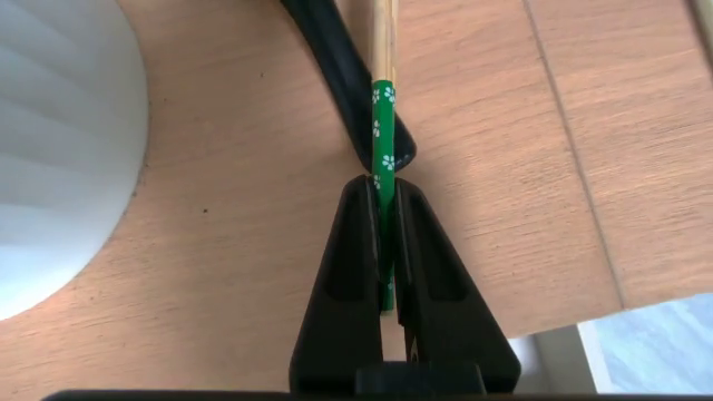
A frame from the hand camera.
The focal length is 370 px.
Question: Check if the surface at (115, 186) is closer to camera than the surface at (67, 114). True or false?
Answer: false

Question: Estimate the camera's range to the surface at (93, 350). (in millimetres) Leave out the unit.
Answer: 156

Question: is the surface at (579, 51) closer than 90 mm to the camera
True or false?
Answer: false

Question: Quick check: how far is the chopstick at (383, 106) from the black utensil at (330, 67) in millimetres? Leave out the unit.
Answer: 36

